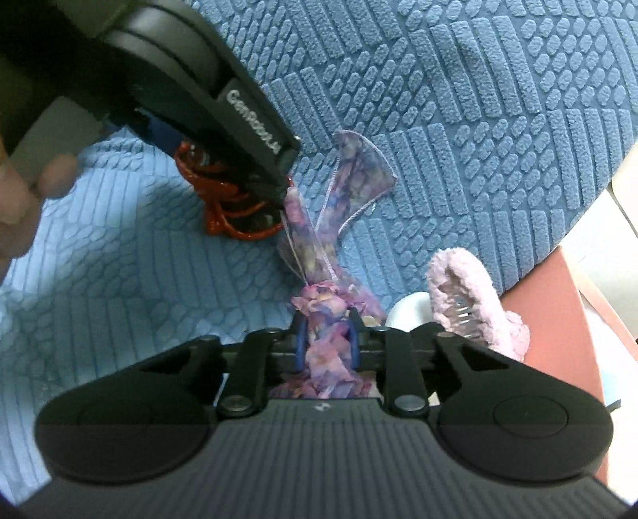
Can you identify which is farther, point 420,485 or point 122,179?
point 122,179

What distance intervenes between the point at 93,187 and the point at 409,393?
231 mm

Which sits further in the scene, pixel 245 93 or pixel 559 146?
pixel 559 146

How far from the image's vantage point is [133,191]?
17.4 cm

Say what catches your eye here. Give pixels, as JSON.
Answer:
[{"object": "pink box", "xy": [558, 319]}, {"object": "purple floral scrunchie", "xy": [324, 319]}]

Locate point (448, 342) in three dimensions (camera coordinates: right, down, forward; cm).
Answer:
(3.8, 2.5, 8.5)

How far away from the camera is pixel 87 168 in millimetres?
170

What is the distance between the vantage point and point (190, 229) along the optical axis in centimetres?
17.1

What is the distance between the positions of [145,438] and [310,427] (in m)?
0.034

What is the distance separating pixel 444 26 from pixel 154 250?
21.7cm

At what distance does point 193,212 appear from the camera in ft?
0.590

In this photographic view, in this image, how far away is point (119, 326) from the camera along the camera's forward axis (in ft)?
0.391

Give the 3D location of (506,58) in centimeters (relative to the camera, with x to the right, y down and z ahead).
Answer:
(10.4, -11.8, 11.5)

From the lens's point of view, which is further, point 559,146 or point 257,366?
point 559,146

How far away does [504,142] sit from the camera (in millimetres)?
144

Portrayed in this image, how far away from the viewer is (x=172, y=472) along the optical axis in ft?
0.123

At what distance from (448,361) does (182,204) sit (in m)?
0.182

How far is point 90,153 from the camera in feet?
0.586
